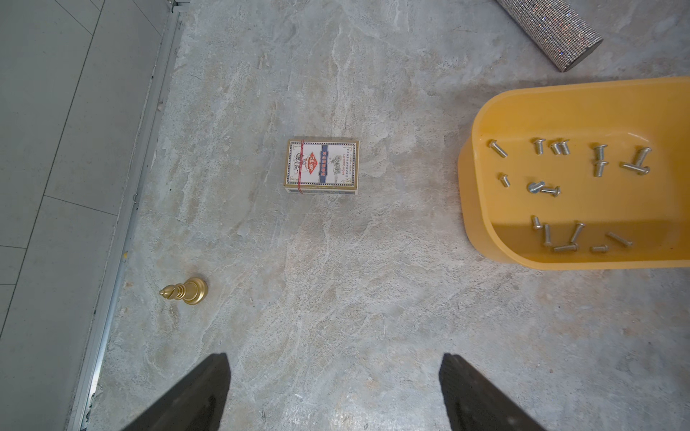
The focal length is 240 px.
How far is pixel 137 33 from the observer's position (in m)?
0.369

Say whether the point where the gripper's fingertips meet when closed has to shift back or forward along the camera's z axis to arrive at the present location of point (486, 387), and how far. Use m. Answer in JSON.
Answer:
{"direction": "back", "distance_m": 0.023}

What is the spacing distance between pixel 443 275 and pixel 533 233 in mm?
108

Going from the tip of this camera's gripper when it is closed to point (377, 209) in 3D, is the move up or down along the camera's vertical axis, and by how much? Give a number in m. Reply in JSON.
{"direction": "up", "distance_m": 0.068}

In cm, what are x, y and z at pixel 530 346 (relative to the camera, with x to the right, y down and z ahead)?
(19.9, 11.6, 24.7)

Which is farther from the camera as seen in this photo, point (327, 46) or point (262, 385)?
point (327, 46)

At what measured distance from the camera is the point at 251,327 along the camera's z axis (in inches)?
10.70

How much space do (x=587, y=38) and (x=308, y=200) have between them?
352mm

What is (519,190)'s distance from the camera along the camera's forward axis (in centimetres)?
27.4

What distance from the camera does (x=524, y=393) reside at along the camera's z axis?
239 millimetres

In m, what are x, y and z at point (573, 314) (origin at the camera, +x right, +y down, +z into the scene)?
(0.246, 0.085, 0.249)

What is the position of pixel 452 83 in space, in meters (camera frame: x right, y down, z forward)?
(0.150, -0.171, 0.309)

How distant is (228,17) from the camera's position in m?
0.359

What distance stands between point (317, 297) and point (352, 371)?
0.261ft

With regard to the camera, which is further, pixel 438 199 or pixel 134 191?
pixel 134 191

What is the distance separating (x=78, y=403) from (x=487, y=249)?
0.500m

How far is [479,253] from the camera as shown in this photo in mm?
268

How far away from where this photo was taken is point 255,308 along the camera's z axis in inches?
10.84

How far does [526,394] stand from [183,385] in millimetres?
308

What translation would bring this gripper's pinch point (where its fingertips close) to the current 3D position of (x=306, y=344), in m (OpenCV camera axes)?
(-0.033, 0.071, 0.169)

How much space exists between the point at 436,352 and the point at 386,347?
0.052m

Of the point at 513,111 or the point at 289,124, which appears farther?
the point at 289,124

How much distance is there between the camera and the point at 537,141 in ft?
0.906

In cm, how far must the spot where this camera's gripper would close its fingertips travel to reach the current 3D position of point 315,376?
19.1

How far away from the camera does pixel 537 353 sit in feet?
0.804
